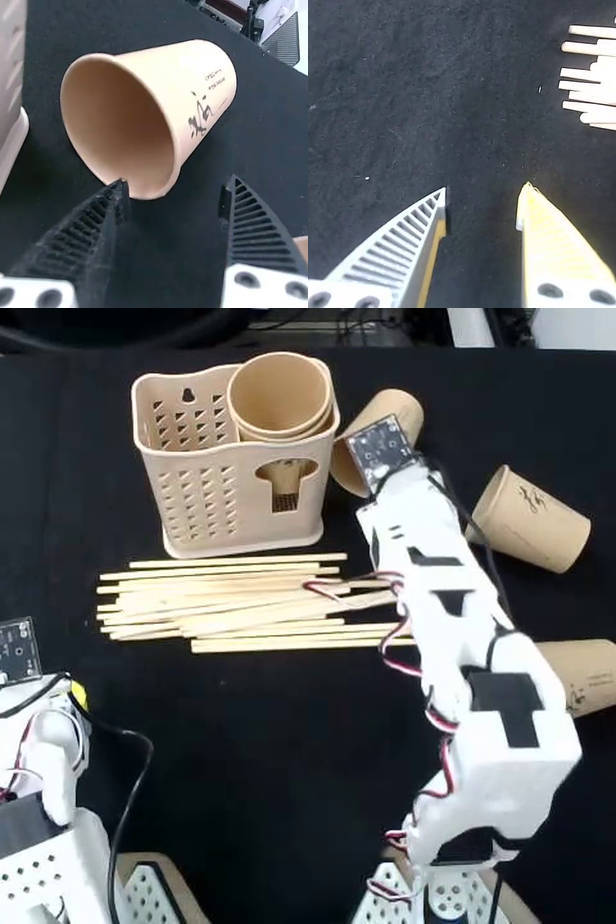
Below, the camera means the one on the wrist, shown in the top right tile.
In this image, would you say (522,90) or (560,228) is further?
(522,90)

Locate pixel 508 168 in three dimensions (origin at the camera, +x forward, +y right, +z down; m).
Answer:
(0.164, 0.026, 0.008)

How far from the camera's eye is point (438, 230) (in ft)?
0.38

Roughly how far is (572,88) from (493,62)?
1.94 inches

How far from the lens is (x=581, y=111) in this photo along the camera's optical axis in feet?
0.55

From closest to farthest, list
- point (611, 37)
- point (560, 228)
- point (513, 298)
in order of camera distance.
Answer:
point (560, 228), point (513, 298), point (611, 37)

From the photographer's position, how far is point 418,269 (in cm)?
9.1

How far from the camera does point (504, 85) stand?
0.18m

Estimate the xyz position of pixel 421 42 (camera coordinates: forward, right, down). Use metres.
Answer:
(0.194, -0.026, -0.073)

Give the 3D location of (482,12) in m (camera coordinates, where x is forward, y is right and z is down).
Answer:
(0.195, 0.014, -0.093)

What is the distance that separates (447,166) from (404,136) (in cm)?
3.3

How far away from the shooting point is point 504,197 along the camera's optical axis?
0.524 feet

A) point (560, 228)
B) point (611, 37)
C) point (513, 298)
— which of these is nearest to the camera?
point (560, 228)

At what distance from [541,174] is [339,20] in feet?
0.56

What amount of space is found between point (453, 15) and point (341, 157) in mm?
117

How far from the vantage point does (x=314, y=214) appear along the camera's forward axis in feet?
0.56

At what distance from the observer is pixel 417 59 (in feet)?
0.63

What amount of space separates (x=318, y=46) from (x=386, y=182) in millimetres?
110

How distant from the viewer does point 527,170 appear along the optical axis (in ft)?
0.53

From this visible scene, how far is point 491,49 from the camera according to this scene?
186mm

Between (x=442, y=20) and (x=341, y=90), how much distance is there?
0.08 meters

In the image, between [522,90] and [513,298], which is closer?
[513,298]

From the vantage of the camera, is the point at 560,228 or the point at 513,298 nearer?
the point at 560,228
